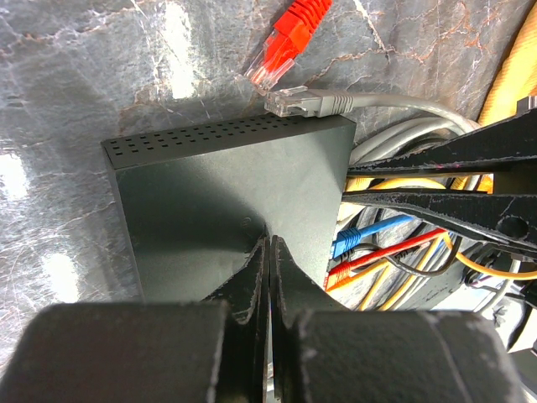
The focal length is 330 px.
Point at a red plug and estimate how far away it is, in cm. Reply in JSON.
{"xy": [289, 38], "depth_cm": 12.1}
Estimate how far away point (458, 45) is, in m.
0.20
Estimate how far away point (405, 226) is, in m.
0.31
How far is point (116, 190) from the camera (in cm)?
10.4
